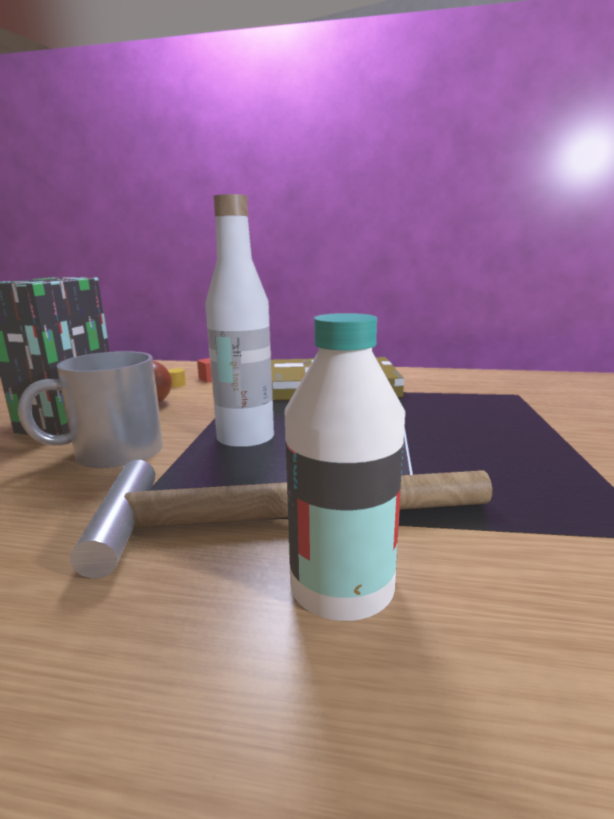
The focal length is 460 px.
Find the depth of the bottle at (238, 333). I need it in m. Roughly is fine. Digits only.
0.42
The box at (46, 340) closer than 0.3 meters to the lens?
no
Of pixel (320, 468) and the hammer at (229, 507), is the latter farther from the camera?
yes
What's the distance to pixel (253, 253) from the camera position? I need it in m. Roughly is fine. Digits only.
0.92
